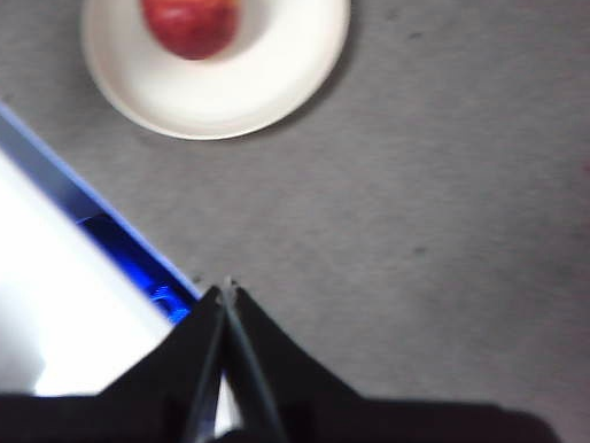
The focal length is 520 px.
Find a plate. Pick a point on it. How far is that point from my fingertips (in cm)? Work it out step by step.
Where the fingertips would meet: at (231, 296), depth: about 13.4 cm
Plate: at (237, 92), depth: about 40.1 cm
Ahead = object depth - fingertip depth = 40.1 - 13.4 = 26.7 cm
Right of the fingertips: about 0.4 cm
Down from the fingertips: about -10.7 cm
Straight-line distance = sqrt(ahead^2 + right^2 + down^2) = sqrt(26.7^2 + 0.4^2 + (-10.7)^2) = 28.8 cm
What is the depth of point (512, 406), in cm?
34.7
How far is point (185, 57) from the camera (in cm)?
39.1
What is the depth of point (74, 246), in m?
0.40
